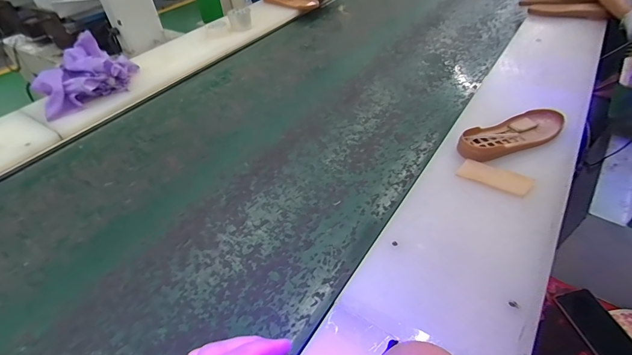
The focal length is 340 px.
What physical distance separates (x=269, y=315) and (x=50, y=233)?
1.670 ft

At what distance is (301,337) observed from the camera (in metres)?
0.508

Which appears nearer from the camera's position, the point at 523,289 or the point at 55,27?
the point at 523,289

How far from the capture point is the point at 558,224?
57.7 cm

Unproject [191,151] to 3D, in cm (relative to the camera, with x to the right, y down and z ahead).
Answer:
(-31.1, -6.4, 85.8)

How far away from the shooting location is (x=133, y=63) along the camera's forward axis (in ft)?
3.737

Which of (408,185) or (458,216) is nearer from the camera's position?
(458,216)

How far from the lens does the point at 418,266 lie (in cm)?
54.7

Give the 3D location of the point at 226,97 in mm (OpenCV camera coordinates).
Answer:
(-275, -247, 1061)

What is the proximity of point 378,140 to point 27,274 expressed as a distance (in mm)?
771

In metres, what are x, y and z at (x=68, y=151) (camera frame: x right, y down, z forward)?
(-0.652, -0.068, 0.911)

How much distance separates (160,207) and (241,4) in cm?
143.2

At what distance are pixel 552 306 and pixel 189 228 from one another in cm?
79.3

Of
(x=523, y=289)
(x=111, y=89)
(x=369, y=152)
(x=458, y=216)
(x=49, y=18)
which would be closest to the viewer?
(x=523, y=289)

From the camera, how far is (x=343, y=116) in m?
0.963

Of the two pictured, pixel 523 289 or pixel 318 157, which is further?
pixel 318 157

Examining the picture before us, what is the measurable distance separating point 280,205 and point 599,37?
3.947 ft

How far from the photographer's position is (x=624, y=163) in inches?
31.99

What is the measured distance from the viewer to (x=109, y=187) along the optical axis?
2.635 ft

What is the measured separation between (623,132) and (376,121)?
630mm

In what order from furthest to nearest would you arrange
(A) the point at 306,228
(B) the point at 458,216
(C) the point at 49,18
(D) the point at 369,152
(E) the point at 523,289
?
1. (C) the point at 49,18
2. (D) the point at 369,152
3. (A) the point at 306,228
4. (B) the point at 458,216
5. (E) the point at 523,289

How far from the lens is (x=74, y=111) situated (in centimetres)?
98.2

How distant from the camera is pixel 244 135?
890mm
